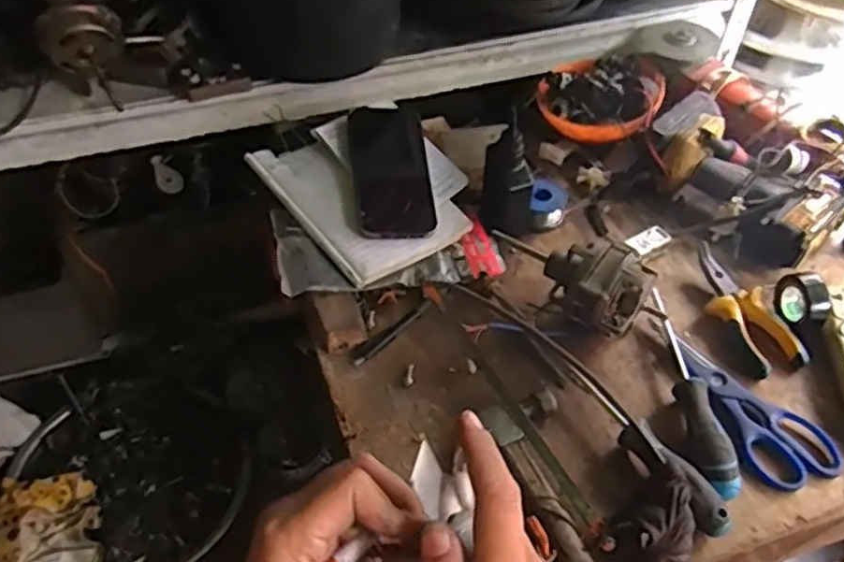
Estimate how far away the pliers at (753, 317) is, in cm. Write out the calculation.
Edge pixels: (699, 246), (805, 366)
Physical size parallel to the image plane ~ 16.1 cm
Size in pixels = sqrt((805 - 699)**2 + (366 - 246)**2) = 160 px
Focal length ~ 670 px
Depth = focal length * physical size / size in pixels = 670 * 16.1 / 160 = 67.4 cm
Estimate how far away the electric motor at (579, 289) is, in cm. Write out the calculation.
Edge pixels: (496, 231), (599, 334)
Physical size parallel to the image plane ~ 14.5 cm
Size in pixels = sqrt((599 - 496)**2 + (334 - 231)**2) = 146 px
Depth = focal length * physical size / size in pixels = 670 * 14.5 / 146 = 66.5 cm
